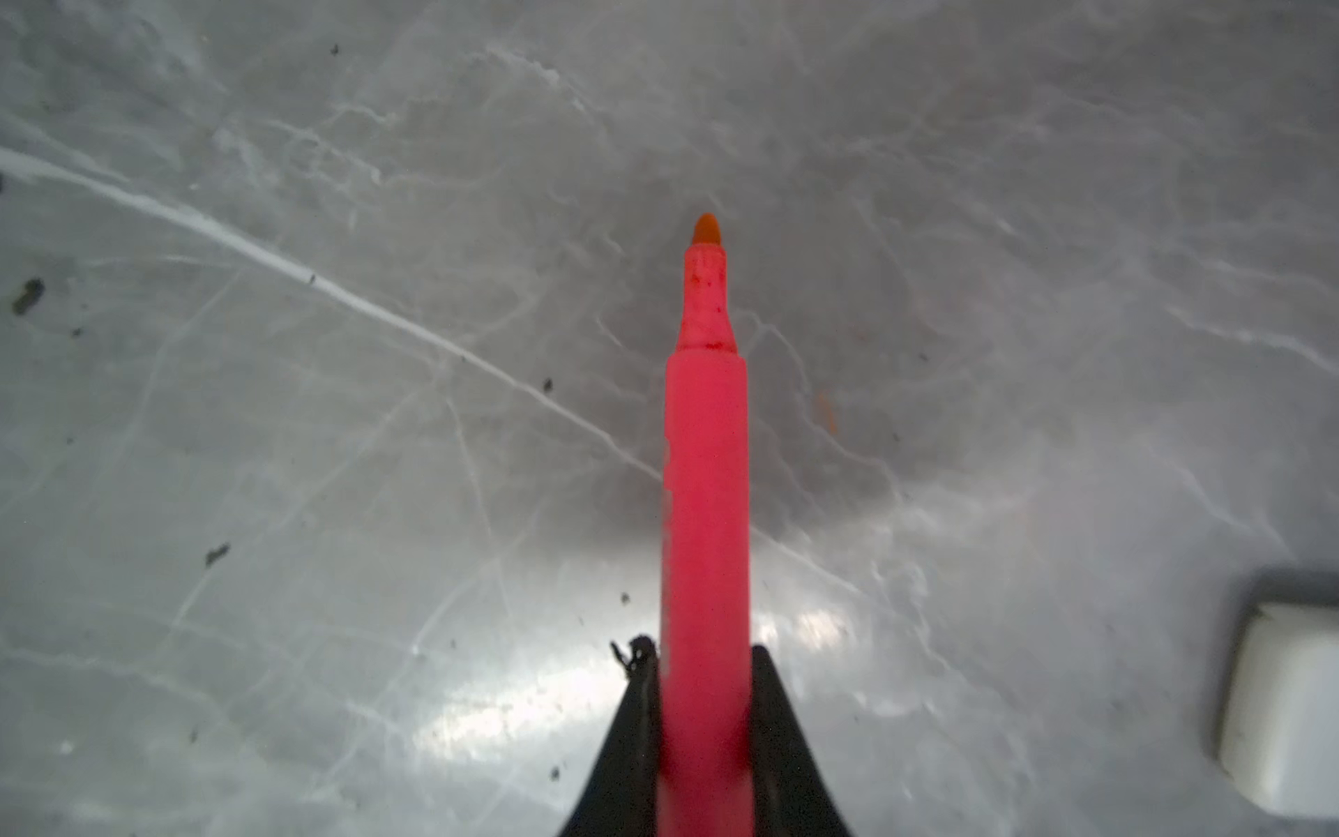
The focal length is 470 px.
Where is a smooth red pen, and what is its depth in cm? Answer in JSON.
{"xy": [704, 800], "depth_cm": 7.1}
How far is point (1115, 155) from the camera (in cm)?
12.6
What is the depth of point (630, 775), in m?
0.066
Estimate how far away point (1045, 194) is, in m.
0.126
